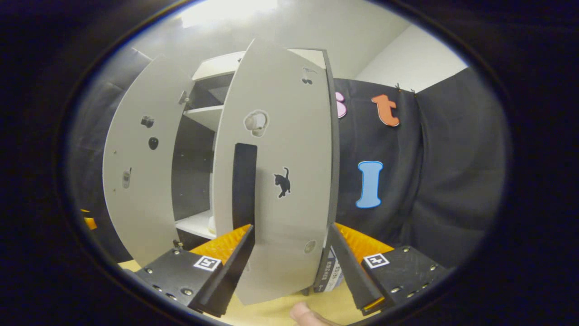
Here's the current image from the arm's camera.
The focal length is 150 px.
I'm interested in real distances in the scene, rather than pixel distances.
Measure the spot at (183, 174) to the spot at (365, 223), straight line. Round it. ~98 cm
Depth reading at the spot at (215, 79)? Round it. ~40 cm
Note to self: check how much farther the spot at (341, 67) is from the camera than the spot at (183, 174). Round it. ~116 cm
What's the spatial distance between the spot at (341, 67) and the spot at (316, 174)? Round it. ~225 cm
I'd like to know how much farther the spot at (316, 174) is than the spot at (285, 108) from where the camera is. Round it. ~4 cm
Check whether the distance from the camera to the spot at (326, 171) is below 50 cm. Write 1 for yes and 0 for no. 1
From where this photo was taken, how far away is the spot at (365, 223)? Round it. ~74 cm
